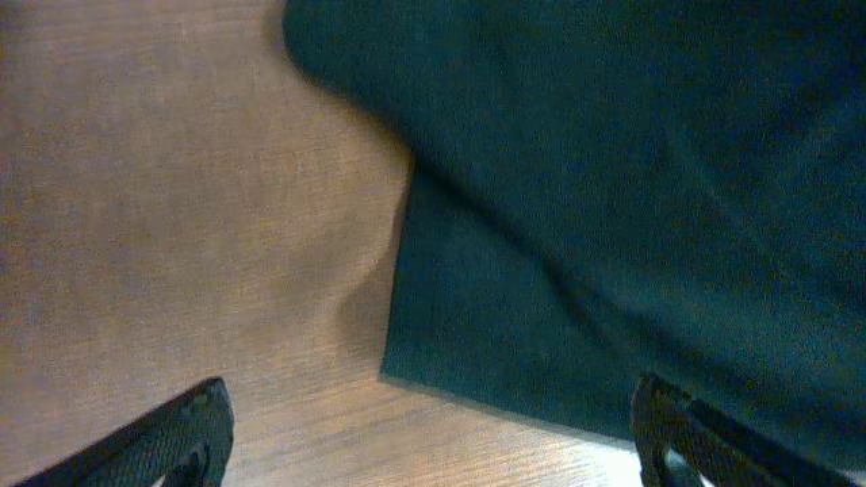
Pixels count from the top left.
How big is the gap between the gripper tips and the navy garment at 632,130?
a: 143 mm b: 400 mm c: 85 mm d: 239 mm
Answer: a
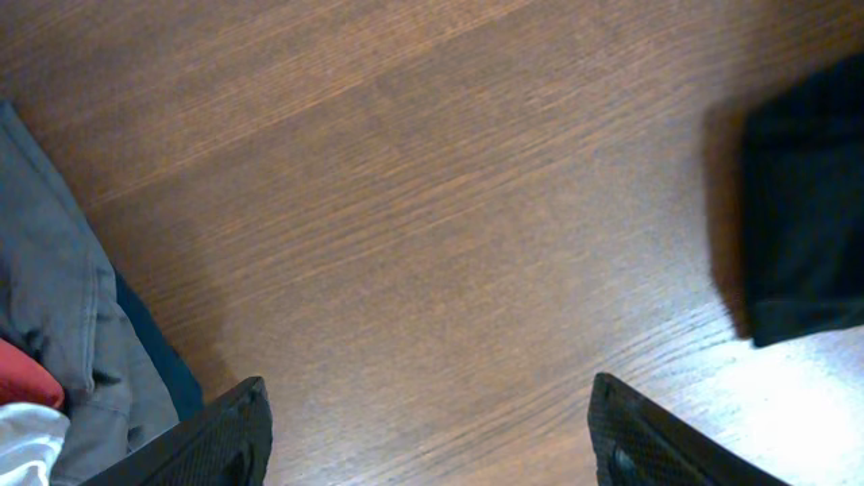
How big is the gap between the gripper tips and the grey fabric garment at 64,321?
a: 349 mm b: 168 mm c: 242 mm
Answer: c
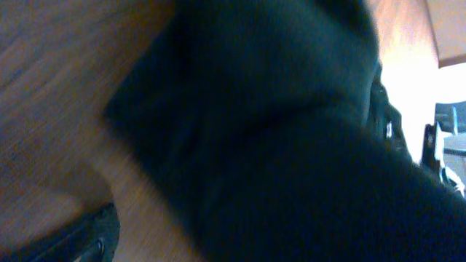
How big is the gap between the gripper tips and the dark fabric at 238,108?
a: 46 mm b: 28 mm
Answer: a
